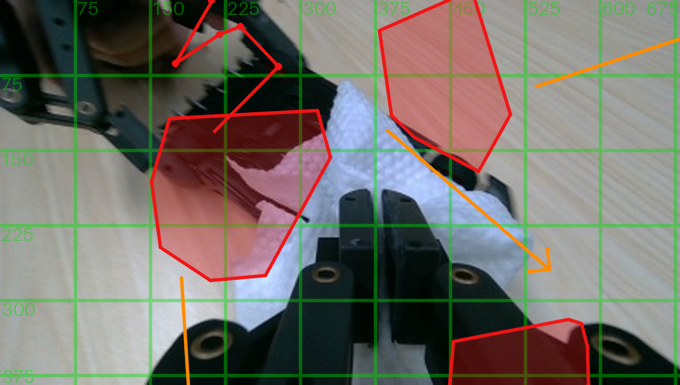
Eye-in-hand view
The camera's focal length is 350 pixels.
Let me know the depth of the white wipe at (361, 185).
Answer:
Around 10.4 centimeters
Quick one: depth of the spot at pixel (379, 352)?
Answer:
Around 8.0 centimeters
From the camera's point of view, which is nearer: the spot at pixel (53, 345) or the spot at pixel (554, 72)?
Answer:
The spot at pixel (53, 345)
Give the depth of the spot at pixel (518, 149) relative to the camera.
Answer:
Around 17.5 centimeters
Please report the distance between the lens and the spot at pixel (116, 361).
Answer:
Around 12.4 centimeters
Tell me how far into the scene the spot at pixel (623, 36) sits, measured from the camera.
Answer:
Around 23.1 centimeters
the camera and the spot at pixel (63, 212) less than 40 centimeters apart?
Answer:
Yes
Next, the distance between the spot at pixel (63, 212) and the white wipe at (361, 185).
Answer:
Around 14.9 centimeters
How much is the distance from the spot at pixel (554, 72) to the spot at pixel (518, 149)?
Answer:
Around 7.4 centimeters
